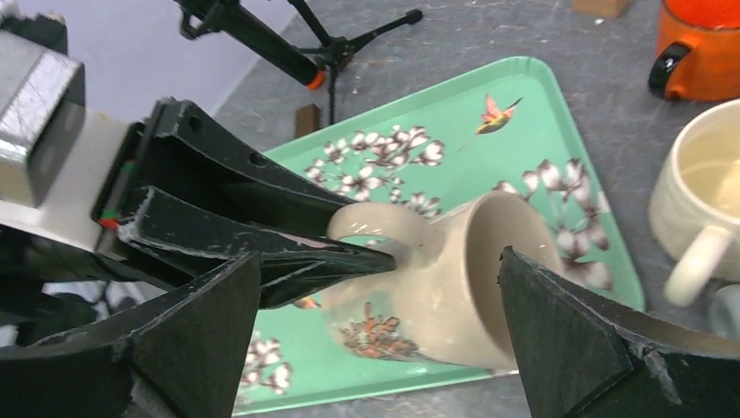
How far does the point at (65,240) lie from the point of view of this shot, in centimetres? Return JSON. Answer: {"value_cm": 16.1}
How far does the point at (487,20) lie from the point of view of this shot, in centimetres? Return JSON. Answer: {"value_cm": 50.0}
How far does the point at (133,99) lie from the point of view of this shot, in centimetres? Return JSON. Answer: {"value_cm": 65.7}
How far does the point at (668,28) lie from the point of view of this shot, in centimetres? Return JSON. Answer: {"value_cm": 31.0}
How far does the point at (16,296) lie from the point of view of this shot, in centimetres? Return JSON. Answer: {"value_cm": 24.2}
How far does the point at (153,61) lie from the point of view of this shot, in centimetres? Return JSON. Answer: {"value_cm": 65.4}
